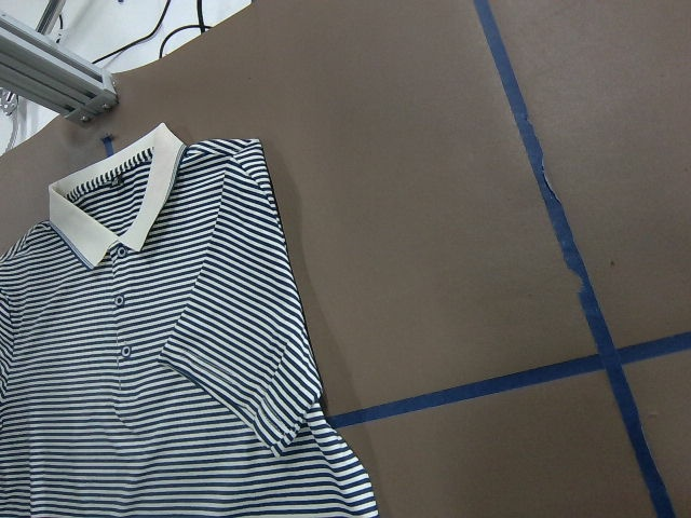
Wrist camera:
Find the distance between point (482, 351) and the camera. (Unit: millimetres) I'd estimate 350 mm.
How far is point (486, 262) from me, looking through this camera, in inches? It's about 14.1 in away.
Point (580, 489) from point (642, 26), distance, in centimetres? Close to 31.1 cm.
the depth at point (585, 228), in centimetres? That's 33.6 cm.
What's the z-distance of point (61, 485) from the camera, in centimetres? That's 49.0 cm.
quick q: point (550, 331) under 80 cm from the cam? Yes.
